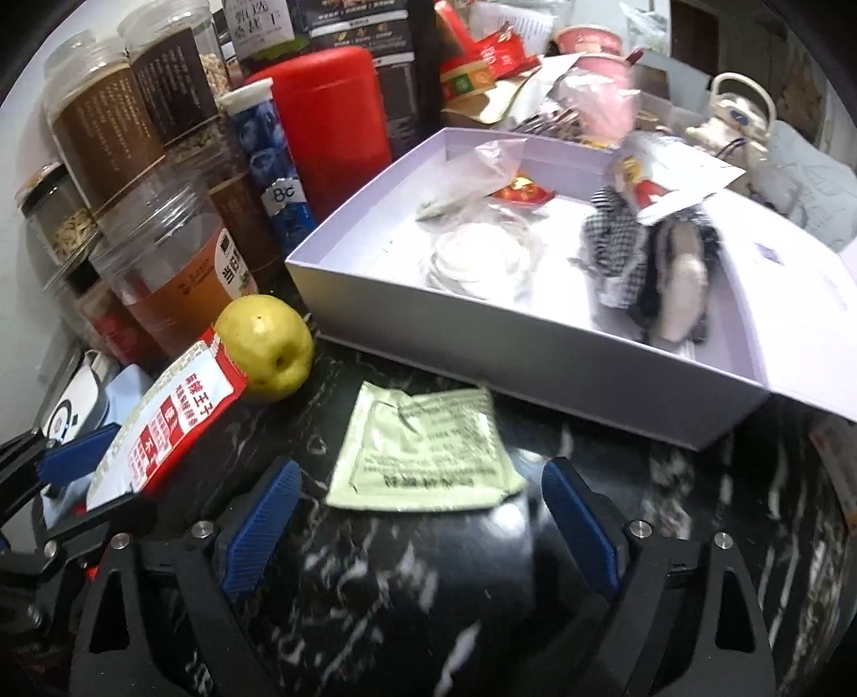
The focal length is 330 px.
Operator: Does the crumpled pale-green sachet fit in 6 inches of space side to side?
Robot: Yes
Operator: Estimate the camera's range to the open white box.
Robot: 4.6 inches
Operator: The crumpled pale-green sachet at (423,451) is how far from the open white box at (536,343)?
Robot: 2.4 inches
